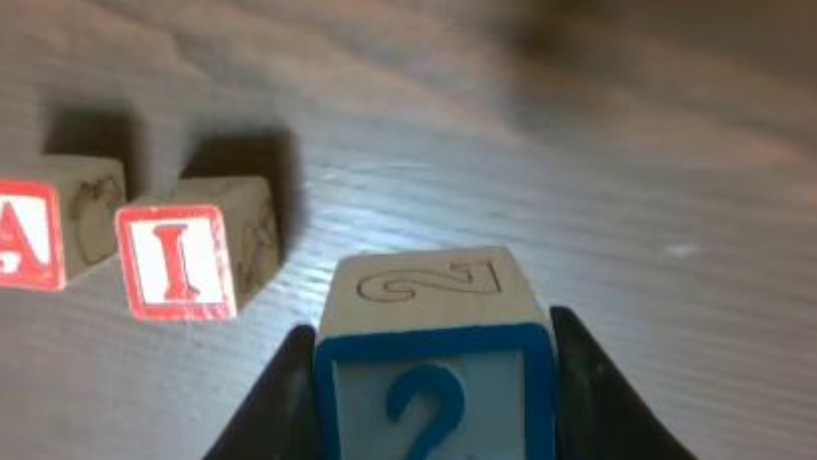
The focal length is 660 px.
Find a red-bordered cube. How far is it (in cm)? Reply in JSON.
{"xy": [198, 233], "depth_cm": 16.0}
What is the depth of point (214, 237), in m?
0.159
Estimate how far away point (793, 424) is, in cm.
17.3
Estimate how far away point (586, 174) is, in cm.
17.1
